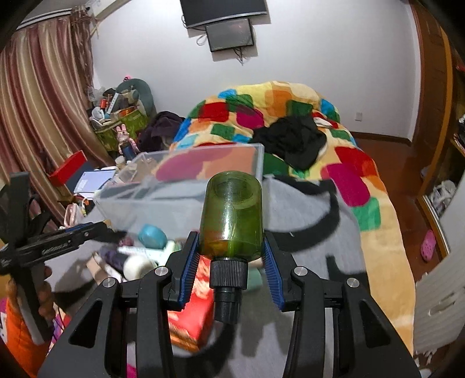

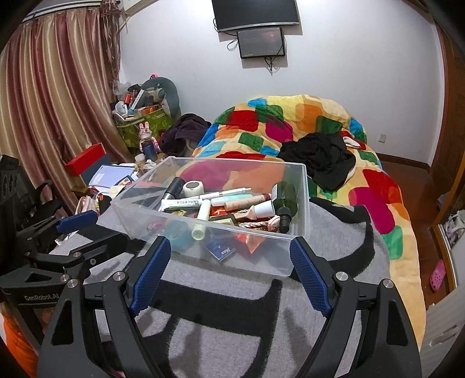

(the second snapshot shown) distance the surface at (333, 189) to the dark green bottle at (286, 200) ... 361 mm
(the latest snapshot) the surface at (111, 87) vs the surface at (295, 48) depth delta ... 392 mm
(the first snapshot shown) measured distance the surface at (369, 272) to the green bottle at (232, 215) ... 368 mm
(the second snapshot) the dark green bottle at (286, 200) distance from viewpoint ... 247 mm
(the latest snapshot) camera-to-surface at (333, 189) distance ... 504 mm
